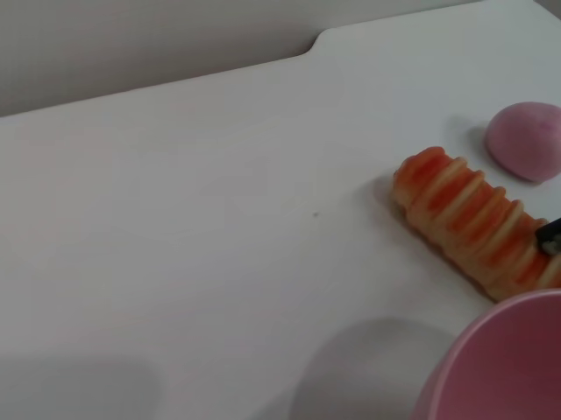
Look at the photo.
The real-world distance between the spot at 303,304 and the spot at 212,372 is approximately 64 millimetres.
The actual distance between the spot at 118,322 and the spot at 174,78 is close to 213 millimetres.
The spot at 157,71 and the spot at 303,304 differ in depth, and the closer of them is the spot at 303,304.
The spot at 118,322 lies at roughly 248 millimetres from the camera.
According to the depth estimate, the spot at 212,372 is 247 millimetres from the camera.
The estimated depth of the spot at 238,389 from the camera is 246 millimetres.
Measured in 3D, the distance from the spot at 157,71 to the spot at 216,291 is 186 millimetres.
